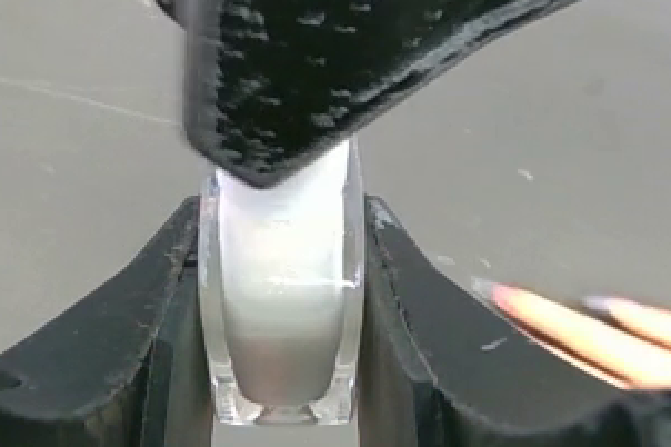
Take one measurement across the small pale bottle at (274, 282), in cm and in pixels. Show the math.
True size ≈ 2.1 cm
Opposite edges: (198, 282), (363, 282)
Size in pixels = 363 − 198 = 165 px
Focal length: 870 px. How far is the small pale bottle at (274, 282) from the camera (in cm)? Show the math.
Distance from the camera = focal length × true size ÷ size in pixels = 870 × 2.1 ÷ 165 = 11.1 cm
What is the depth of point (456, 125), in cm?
46.9
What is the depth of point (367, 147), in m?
0.46
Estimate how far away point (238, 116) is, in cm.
8.8
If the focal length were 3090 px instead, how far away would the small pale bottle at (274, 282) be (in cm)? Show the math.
Distance from the camera = focal length × true size ÷ size in pixels = 3090 × 2.1 ÷ 165 = 39.3 cm
